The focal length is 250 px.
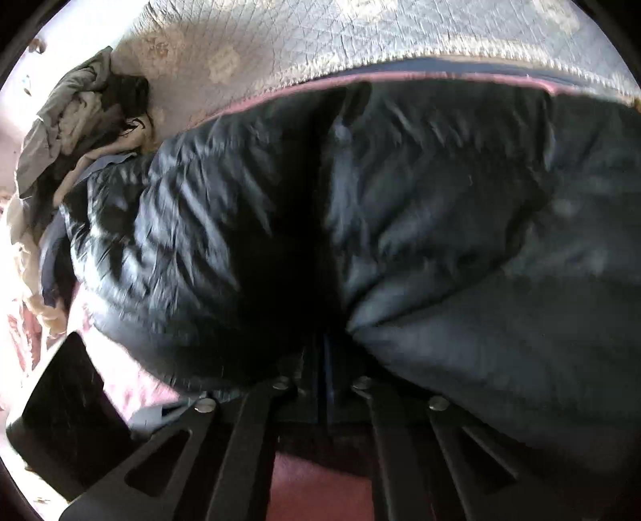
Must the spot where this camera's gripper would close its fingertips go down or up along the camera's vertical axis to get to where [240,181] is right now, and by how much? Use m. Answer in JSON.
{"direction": "up", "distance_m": 0.073}

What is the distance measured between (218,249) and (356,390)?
7.7cm

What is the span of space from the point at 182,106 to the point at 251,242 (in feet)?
1.895

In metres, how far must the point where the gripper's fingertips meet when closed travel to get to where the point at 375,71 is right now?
0.318

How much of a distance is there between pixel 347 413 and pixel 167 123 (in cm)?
70.8

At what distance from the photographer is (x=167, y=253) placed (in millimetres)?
105

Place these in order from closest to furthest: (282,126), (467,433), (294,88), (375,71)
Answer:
(467,433), (282,126), (375,71), (294,88)

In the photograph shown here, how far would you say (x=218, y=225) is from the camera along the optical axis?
0.317 ft

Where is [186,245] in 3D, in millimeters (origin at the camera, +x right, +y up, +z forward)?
(-62, 11, 101)

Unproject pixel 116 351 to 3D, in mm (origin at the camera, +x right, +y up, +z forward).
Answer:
(-245, -100, 207)

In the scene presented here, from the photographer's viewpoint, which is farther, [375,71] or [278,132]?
[375,71]

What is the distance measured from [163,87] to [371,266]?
26.73 inches

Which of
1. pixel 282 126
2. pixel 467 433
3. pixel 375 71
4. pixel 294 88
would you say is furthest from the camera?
pixel 294 88

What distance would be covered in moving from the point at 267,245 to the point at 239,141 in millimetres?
49

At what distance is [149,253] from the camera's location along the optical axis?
11.0cm

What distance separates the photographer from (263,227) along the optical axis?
0.099 m

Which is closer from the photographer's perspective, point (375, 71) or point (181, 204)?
point (181, 204)

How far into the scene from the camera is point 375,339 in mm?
94

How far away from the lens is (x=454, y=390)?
68mm

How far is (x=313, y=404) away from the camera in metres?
0.071

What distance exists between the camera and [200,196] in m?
0.100

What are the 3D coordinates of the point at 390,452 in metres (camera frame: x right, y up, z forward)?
(0.018, -0.046, 0.047)

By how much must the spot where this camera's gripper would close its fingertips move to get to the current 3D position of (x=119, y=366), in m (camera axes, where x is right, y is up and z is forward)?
(-0.237, -0.079, 0.070)

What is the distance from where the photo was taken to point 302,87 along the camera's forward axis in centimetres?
26.6

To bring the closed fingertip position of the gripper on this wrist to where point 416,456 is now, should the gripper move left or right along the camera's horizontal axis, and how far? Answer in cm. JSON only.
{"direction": "right", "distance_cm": 2.3}
